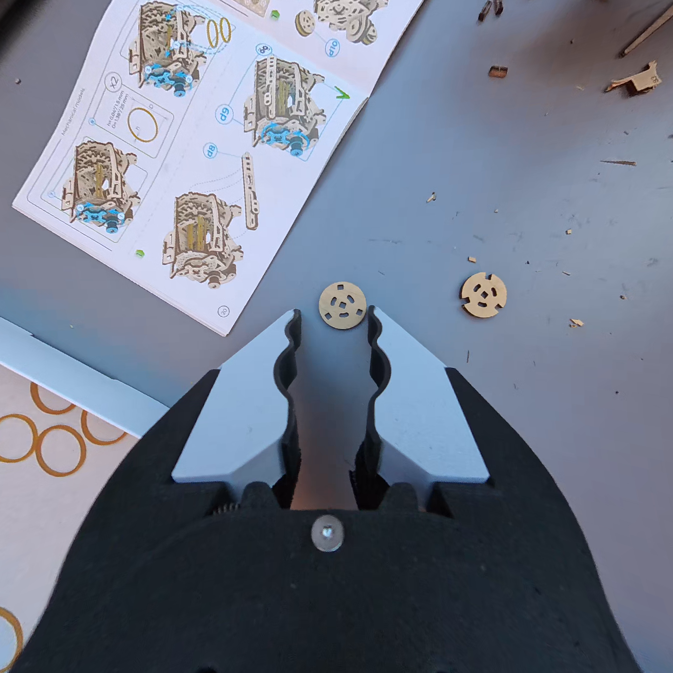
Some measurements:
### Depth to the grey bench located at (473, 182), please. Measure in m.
0.154 m

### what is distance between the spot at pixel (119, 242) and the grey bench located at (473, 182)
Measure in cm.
19.9 cm

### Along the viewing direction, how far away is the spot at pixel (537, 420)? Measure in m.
0.153 m

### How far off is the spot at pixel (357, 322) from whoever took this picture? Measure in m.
0.154 m

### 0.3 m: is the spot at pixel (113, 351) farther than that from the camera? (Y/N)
N

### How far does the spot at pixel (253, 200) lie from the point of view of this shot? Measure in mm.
155 mm

